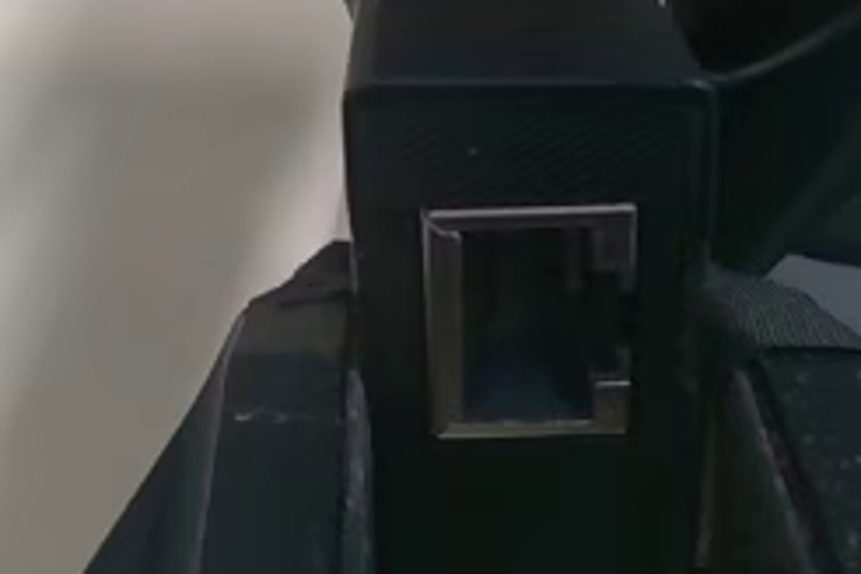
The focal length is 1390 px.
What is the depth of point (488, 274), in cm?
7.8
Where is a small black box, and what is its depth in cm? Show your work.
Location: (526, 386)
Edges: (369, 393), (694, 393)
Size in the image = 694 − 369 = 325 px
Real size ≈ 1.8 cm
Distance from the camera = focal length × real size ÷ size in the image = 1390 × 1.8 ÷ 325 = 7.7 cm
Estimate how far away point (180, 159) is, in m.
0.290
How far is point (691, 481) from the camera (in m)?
0.080
